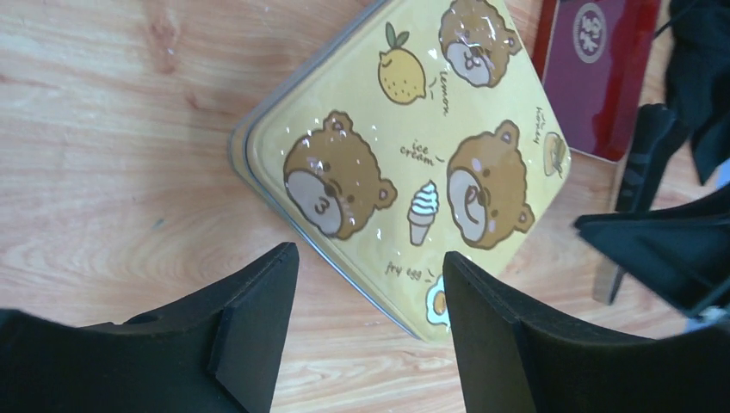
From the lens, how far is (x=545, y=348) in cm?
6.1

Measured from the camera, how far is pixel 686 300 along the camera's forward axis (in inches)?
9.39

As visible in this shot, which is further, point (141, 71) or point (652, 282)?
point (652, 282)

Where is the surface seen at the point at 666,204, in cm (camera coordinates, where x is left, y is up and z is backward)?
(-41.0, 0.8, -51.0)

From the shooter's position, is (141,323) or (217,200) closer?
(141,323)

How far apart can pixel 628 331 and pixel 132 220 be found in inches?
23.52

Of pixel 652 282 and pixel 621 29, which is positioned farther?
pixel 621 29

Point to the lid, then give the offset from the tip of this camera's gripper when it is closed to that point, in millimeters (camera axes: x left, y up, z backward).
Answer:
[405,164], offset (-19, 44, -59)

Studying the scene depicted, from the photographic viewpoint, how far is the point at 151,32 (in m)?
0.19

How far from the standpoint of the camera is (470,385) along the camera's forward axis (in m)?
0.10

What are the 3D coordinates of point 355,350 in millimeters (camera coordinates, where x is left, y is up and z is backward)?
(12, -106, -281)

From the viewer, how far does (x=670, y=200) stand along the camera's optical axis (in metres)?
0.52

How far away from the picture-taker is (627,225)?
25.0cm

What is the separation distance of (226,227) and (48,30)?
123 millimetres

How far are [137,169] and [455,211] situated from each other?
0.18 metres

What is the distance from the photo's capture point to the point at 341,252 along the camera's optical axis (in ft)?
0.64

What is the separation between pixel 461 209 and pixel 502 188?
36 millimetres

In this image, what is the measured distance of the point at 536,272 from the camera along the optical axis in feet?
1.25
